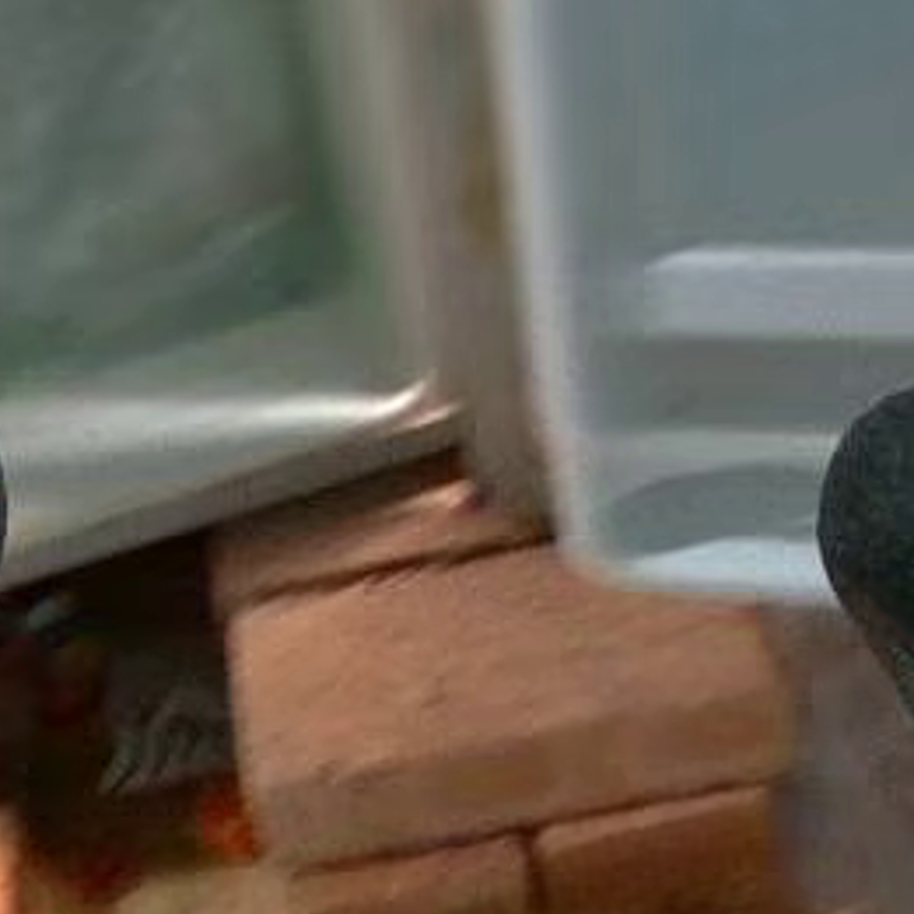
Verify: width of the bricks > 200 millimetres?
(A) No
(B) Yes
(A)
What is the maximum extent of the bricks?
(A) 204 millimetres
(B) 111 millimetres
(A)
